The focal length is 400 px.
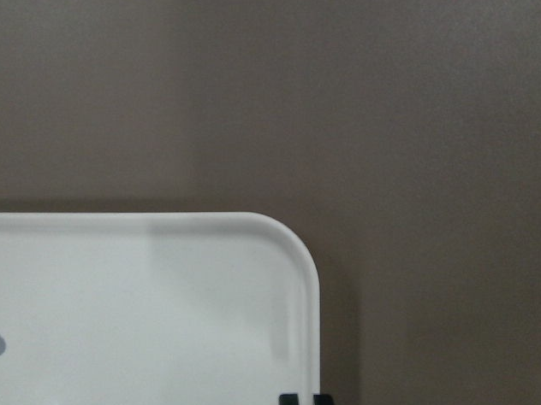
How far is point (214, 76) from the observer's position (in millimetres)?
206

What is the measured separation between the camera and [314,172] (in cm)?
19.1

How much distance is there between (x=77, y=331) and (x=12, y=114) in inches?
5.42

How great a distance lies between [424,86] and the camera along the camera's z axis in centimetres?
17.8

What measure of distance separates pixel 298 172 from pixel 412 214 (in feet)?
0.184

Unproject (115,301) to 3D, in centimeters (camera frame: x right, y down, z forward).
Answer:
(-8.4, 5.3, 21.4)

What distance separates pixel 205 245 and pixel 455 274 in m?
0.118

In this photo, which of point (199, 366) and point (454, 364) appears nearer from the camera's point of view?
point (454, 364)

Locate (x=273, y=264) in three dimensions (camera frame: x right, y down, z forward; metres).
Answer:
(0.001, 0.030, 0.192)

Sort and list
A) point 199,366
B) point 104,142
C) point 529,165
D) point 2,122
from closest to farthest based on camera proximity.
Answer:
point 529,165 → point 199,366 → point 104,142 → point 2,122

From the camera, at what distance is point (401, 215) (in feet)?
0.590

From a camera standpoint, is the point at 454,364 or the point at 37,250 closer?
the point at 454,364

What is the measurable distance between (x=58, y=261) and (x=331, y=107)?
17.2 cm

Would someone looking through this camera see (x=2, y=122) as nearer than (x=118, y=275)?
No

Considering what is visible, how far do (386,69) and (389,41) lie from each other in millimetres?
13

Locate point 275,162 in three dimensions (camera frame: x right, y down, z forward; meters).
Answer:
(0.002, -0.020, 0.196)

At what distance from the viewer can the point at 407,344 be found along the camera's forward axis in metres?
0.177

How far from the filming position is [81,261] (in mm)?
220

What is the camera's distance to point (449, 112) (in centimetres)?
17.5

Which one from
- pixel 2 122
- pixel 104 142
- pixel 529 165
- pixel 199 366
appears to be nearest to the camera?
pixel 529 165

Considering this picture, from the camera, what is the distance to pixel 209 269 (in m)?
0.200

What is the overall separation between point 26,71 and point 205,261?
6.43 inches

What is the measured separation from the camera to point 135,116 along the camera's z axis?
0.715ft
